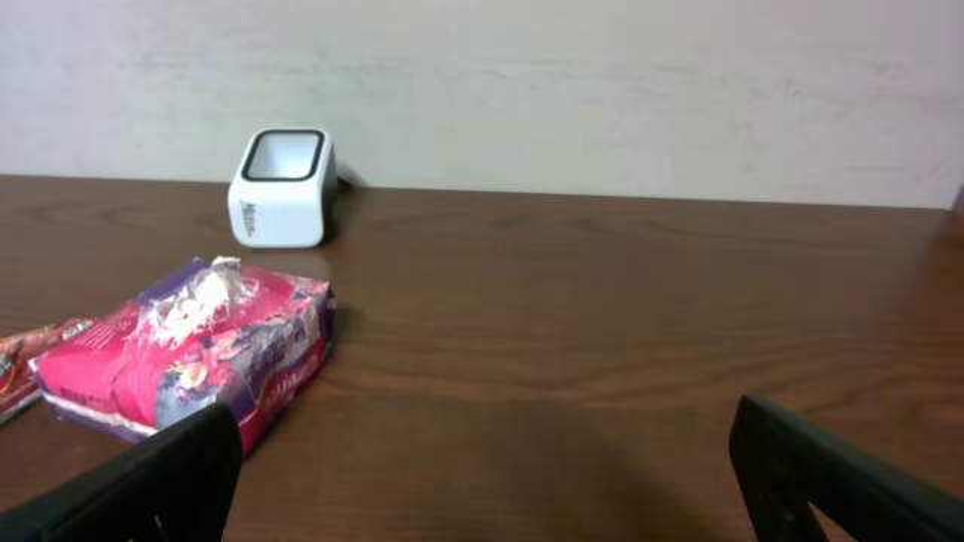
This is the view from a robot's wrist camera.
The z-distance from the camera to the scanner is 45.4 cm.
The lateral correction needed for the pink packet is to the left.
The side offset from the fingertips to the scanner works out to 18.4 cm to the left.
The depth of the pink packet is 26.5 cm.
